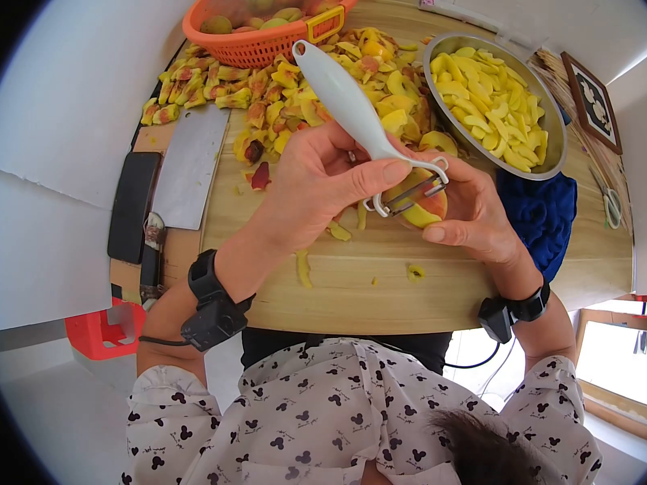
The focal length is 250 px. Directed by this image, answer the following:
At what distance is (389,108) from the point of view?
9.51 inches

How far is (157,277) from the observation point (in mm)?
268

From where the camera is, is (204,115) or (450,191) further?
(204,115)

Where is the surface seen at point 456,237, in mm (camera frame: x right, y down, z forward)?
(104, -3, 176)

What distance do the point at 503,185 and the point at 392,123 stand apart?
0.181 metres

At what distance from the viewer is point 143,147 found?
0.960 feet

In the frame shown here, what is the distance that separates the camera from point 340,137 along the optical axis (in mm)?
167

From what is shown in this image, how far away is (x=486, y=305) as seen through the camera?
9.51 inches

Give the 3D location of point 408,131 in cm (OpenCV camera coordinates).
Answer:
(9.5, -12.7, 25.1)

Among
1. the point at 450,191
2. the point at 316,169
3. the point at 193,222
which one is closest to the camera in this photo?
the point at 316,169

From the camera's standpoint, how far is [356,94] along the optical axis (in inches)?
5.52

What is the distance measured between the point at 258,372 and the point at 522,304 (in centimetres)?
43.1

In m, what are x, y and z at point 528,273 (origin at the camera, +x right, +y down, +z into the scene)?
(0.219, 0.035, 0.199)

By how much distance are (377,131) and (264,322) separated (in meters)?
0.237

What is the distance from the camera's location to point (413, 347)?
1.422 feet

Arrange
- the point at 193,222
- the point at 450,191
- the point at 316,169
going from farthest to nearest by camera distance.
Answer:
the point at 193,222, the point at 450,191, the point at 316,169

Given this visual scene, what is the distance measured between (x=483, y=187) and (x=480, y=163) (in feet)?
0.454

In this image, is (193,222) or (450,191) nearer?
(450,191)

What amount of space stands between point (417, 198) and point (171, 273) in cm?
30.2

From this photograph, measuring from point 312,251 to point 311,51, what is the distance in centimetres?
20.6

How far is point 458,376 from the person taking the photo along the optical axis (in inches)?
38.41

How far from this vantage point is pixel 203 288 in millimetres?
203
